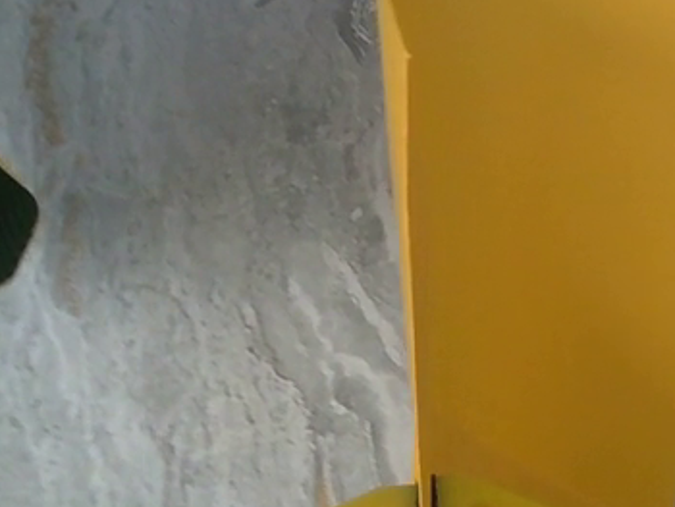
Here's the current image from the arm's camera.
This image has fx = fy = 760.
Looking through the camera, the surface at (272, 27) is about 19.0 centimeters away.
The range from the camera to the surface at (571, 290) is 12.1 centimeters.
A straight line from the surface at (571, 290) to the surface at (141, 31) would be 14.8 centimeters long.
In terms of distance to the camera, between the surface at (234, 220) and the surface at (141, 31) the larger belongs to the surface at (141, 31).
